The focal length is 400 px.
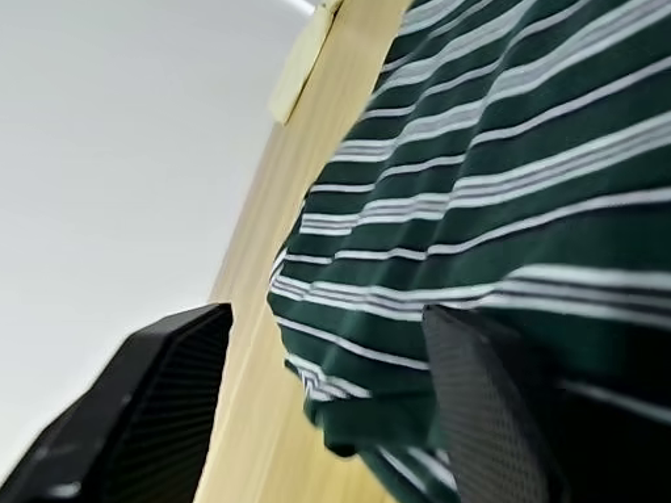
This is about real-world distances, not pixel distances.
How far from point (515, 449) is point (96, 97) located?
70.4cm

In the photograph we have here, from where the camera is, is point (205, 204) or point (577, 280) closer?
point (577, 280)

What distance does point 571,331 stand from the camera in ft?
0.283

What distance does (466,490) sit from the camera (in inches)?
3.07

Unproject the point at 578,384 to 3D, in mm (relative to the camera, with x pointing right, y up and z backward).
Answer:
(49, -27, -81)

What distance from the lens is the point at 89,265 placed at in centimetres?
53.9

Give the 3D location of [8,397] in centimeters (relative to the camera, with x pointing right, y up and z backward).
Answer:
(-39.9, -17.8, -46.6)

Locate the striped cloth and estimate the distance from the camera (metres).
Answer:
(524,189), 0.120 metres

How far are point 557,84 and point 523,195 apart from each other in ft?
0.115

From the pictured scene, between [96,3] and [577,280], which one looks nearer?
[577,280]

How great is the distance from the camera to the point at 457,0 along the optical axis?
0.228m

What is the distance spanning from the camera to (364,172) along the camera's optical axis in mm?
243

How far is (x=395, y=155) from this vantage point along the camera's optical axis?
0.203 m

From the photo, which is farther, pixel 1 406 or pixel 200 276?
pixel 200 276

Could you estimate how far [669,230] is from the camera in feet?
0.278

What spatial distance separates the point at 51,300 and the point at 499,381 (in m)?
0.600

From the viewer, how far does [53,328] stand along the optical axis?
19.83 inches
